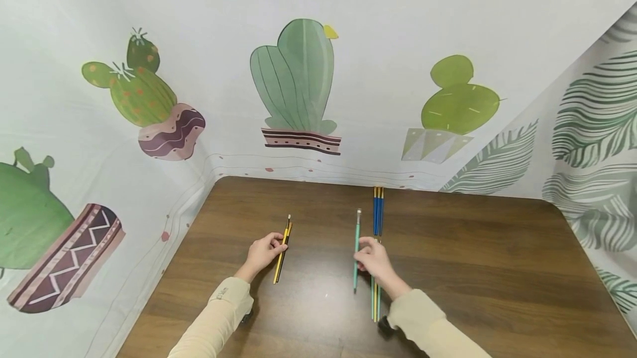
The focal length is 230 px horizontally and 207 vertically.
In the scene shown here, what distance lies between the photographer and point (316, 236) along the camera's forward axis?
0.613m

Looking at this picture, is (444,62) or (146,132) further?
(146,132)

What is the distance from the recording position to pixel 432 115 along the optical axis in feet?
1.444

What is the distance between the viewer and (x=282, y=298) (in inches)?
20.78

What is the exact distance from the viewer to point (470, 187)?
65.0 centimetres

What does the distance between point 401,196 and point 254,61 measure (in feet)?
1.798

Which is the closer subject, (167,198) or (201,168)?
(167,198)

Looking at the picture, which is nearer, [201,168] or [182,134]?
[182,134]

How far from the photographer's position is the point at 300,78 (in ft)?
1.371

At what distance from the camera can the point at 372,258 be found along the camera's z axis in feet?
1.523

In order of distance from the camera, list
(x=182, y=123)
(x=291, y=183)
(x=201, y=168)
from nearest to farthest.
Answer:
(x=182, y=123) < (x=201, y=168) < (x=291, y=183)

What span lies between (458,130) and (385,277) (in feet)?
1.133

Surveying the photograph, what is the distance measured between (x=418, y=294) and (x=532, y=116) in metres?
0.404

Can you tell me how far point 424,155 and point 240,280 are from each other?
499 millimetres

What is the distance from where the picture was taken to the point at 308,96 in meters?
0.449

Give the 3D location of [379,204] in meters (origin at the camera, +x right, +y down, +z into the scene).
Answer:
(0.174, 0.082, 0.673)

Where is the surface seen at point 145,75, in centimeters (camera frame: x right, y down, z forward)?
(-30.0, -19.8, 40.5)

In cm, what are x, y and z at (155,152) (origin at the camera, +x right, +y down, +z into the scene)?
(-36.4, -6.4, 52.1)

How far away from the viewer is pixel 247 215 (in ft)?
2.258

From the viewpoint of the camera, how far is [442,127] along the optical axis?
0.460m

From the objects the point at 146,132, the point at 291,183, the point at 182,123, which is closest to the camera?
the point at 146,132

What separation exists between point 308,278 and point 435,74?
0.522 meters

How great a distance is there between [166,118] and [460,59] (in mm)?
541
